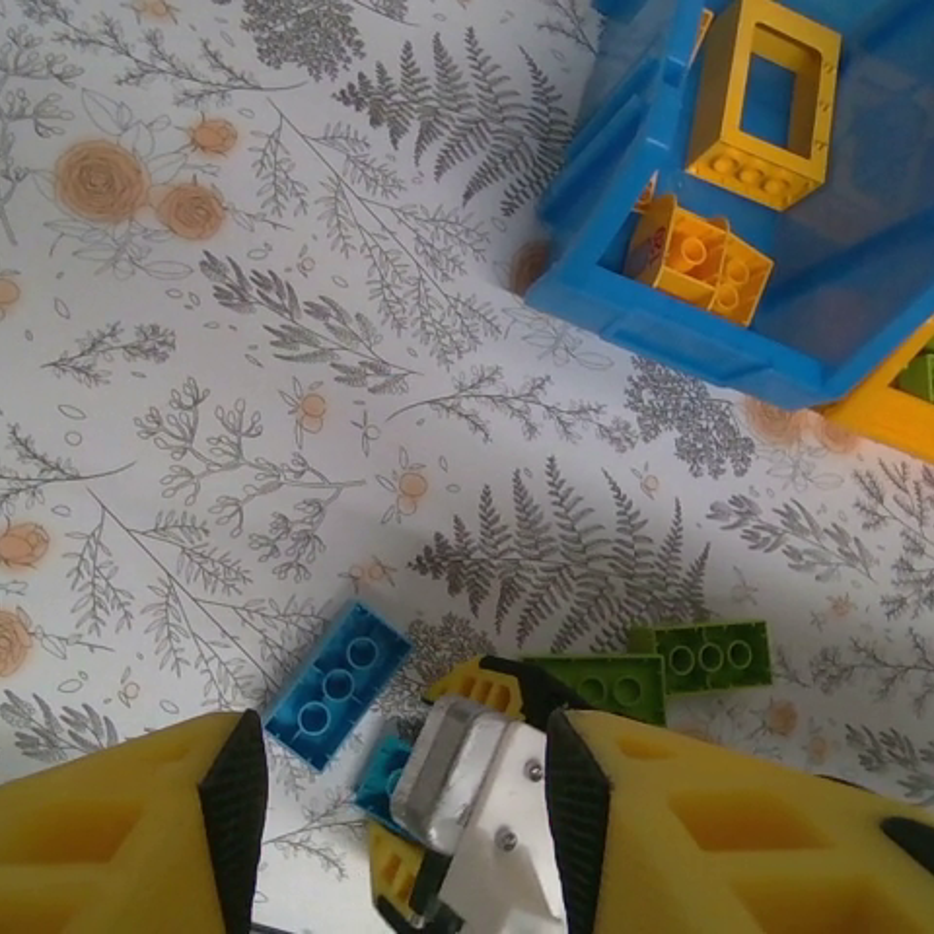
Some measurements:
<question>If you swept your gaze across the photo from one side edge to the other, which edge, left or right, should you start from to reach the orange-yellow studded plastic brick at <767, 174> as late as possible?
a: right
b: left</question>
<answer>b: left</answer>
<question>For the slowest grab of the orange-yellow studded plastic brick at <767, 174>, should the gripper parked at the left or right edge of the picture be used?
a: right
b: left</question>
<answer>b: left</answer>
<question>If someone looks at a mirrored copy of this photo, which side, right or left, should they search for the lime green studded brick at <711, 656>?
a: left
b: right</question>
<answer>a: left</answer>
